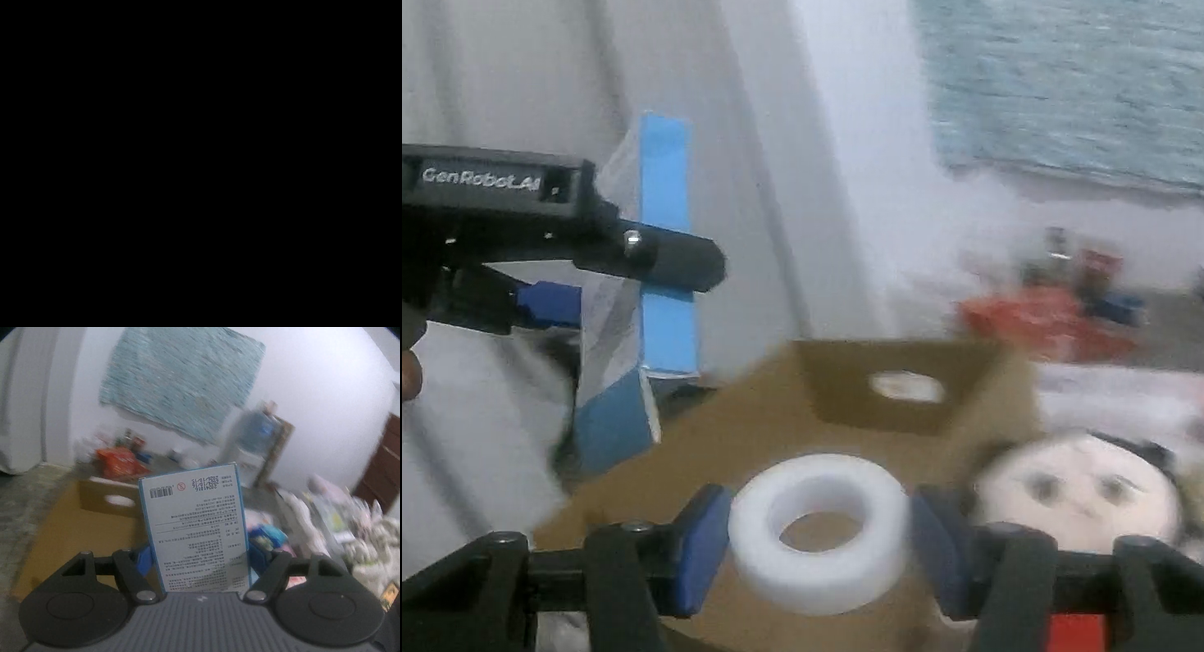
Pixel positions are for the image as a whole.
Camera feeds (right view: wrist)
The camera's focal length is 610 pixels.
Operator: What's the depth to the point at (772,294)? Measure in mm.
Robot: 1927 millimeters
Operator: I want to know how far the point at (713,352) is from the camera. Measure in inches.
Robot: 70.3 inches
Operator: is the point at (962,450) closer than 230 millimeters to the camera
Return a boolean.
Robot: false
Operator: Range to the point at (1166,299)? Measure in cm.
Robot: 163.2 centimeters
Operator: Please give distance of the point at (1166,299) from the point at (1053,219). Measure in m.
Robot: 0.439 meters
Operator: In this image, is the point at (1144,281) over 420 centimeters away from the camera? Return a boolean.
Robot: false
